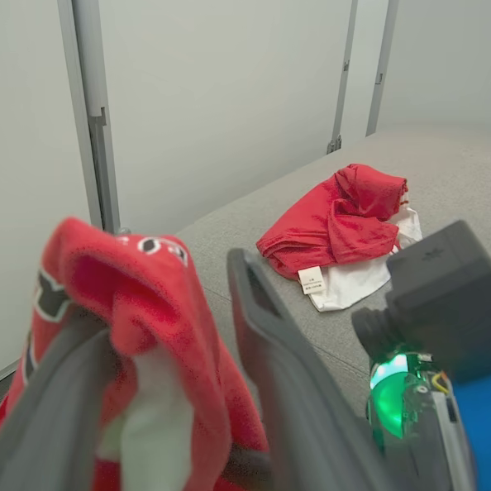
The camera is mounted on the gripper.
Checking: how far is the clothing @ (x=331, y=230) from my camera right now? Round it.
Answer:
About 48 cm.
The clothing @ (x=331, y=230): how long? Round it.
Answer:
About 18 cm.
